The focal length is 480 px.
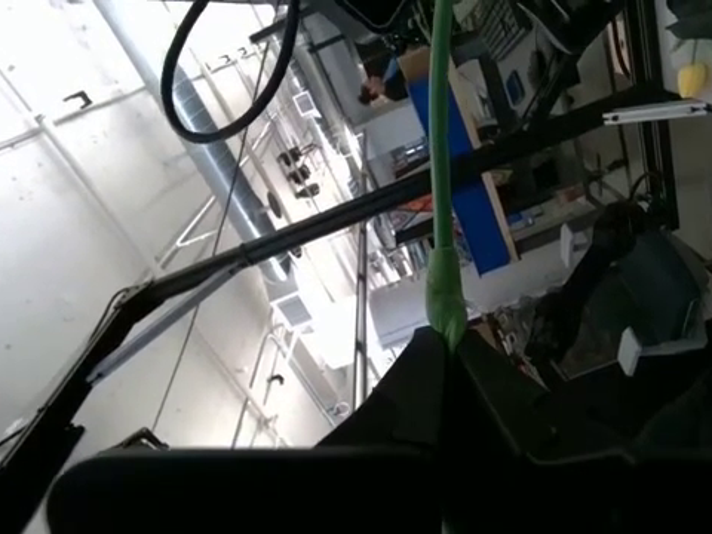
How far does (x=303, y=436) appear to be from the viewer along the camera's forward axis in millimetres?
4276

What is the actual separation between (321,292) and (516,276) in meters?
1.961

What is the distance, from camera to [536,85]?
114.8cm

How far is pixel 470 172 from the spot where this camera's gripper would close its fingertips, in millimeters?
759

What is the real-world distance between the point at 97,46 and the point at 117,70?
7.20 inches

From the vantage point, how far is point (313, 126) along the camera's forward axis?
5683 millimetres

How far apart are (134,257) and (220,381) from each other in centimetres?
103.5

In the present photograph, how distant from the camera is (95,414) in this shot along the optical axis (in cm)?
253.3

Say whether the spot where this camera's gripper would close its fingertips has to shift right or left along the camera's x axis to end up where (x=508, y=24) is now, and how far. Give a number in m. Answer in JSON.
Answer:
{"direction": "right", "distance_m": 0.369}

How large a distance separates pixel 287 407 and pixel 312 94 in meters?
3.448

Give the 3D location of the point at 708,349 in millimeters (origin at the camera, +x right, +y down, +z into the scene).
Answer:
(1479, 347, 1873)

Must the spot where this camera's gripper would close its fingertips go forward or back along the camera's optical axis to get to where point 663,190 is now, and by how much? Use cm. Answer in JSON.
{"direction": "forward", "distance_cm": 74.9}

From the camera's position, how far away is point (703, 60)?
62.9 centimetres

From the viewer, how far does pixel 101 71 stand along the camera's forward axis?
3.349 m

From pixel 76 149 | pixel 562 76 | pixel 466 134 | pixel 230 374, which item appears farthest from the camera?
pixel 230 374

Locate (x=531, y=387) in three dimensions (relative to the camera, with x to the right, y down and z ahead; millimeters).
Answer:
(27, 19, 73)

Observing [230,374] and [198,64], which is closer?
[230,374]

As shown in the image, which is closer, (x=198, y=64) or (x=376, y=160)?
(x=198, y=64)

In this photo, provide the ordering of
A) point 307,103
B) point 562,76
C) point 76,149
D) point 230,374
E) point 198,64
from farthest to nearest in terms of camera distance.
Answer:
point 307,103
point 198,64
point 230,374
point 76,149
point 562,76

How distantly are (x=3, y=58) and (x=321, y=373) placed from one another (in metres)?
3.265

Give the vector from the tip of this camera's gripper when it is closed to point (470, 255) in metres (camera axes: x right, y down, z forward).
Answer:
(0.652, -0.083, 2.649)

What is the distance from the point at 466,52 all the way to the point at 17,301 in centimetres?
246.9

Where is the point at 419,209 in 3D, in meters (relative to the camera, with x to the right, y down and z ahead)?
(0.537, -0.477, 4.020)

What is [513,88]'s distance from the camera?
4.792ft

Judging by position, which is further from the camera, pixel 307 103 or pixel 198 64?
pixel 307 103

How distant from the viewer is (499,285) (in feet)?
11.730

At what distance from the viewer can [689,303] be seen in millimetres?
1821
